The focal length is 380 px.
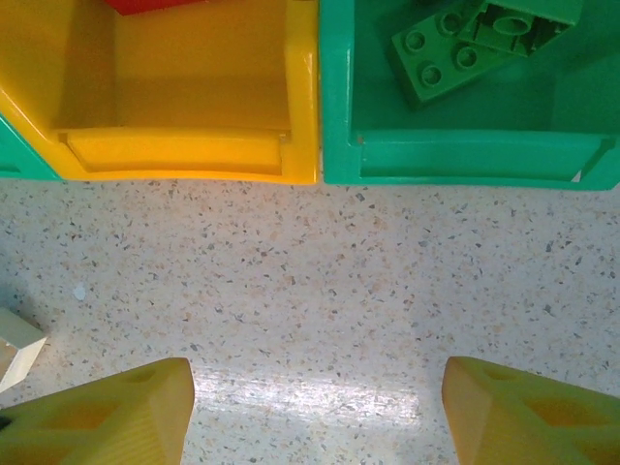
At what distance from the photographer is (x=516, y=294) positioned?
193 millimetres

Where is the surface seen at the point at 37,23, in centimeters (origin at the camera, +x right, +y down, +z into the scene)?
(-11.0, -8.5, 15.1)

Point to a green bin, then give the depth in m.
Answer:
(465, 155), 0.148 m

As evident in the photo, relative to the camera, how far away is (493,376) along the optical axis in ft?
0.257

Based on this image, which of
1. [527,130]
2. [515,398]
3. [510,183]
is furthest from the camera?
[527,130]

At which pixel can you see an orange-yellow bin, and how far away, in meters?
(185, 155), 0.160 meters

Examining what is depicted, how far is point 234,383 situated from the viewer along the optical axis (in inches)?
8.36

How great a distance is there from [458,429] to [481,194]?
0.133 m

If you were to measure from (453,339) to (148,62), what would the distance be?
0.213m

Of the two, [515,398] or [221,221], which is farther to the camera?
[221,221]

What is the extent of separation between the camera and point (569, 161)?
146 millimetres

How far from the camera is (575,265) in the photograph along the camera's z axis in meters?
0.189

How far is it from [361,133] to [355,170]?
1.6 centimetres

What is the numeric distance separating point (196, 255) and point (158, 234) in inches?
0.93

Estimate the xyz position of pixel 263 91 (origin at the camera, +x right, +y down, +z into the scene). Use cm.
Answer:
(-2.4, -7.2, 18.8)

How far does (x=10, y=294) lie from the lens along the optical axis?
0.219 meters

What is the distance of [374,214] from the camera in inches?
7.68

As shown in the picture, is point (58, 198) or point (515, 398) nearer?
point (515, 398)

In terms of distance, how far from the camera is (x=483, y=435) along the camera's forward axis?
7.3 centimetres
